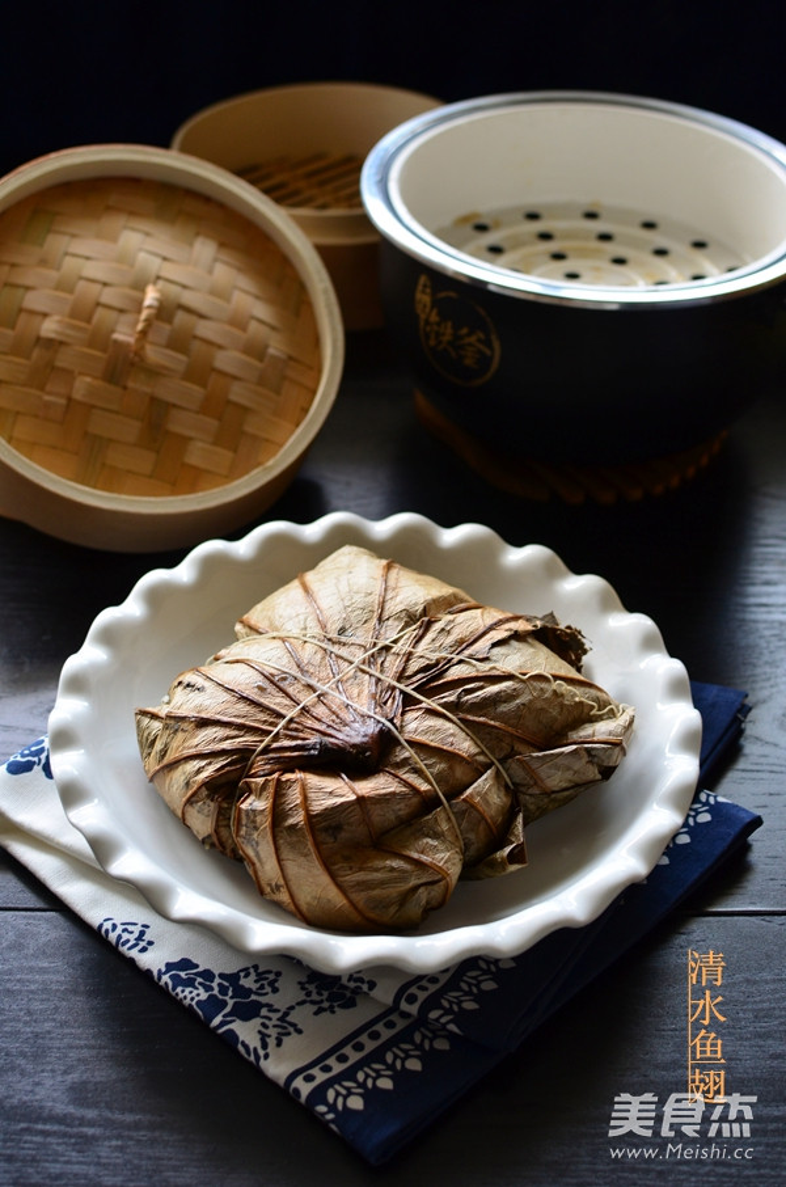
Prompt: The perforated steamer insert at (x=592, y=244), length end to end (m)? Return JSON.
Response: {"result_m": 0.167}

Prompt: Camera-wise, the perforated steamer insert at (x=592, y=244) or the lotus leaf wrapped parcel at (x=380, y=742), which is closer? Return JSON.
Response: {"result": "lotus leaf wrapped parcel"}

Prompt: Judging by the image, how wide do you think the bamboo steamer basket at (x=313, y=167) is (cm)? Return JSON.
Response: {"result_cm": 16.3}

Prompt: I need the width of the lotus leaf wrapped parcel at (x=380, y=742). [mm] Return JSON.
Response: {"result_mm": 199}

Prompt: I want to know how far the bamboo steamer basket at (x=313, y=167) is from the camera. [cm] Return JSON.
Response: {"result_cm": 120.1}

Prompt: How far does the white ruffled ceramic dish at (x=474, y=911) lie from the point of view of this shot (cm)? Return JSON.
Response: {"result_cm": 77.5}

